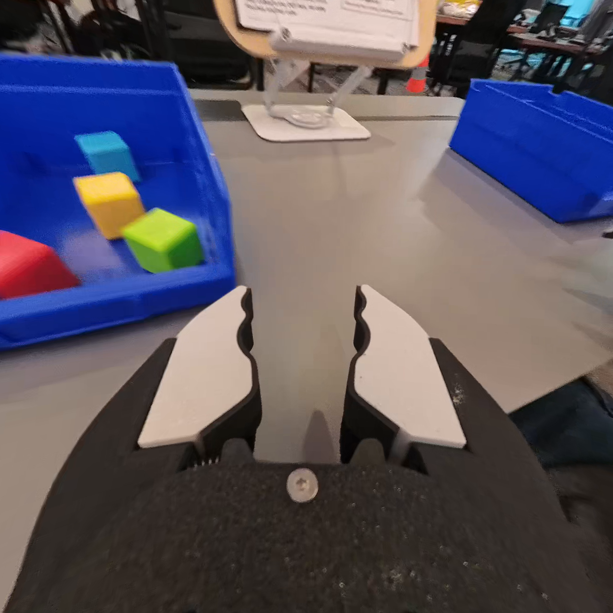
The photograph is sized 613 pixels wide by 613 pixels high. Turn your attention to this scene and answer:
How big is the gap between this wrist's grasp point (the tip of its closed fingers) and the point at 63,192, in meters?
0.332

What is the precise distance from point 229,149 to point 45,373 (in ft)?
1.242

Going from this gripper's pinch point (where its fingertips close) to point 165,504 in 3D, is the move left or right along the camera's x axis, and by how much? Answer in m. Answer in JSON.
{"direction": "left", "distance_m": 0.024}

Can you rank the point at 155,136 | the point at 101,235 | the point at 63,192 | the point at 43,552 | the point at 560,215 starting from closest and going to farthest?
the point at 43,552
the point at 101,235
the point at 63,192
the point at 155,136
the point at 560,215

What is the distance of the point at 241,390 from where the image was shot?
0.072 m

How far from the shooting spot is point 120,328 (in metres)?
0.203

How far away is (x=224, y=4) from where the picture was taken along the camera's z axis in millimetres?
303

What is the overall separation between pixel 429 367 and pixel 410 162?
489 millimetres

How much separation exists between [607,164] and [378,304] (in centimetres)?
43.2

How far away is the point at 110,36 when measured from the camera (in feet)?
4.942

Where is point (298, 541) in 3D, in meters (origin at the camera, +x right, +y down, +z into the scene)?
(-0.001, 0.039, 0.042)

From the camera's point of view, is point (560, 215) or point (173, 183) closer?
point (173, 183)

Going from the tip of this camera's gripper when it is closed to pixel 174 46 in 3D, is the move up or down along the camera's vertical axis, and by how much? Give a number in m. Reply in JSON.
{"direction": "up", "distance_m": 1.323}

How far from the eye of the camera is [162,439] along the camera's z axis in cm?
6.0

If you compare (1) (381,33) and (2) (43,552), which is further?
(1) (381,33)

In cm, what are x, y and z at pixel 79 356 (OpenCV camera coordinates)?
(-16.5, 3.6, 18.6)

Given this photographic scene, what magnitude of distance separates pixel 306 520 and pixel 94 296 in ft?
0.586

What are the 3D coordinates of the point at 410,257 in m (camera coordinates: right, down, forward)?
(0.120, -0.057, 0.297)

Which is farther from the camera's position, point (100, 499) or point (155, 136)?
point (155, 136)

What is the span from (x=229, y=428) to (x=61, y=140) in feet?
1.384

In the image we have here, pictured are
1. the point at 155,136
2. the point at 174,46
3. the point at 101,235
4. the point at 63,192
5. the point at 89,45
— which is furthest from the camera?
the point at 89,45

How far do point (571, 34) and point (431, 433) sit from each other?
4.920 meters

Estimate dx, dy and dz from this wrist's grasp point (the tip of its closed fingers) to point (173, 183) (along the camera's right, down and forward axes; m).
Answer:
(-0.168, -0.147, 0.184)

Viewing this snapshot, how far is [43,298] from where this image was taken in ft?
0.505

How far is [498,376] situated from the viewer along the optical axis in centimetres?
21.6

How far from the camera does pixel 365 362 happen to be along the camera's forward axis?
0.266 ft

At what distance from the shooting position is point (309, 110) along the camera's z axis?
1.728 ft
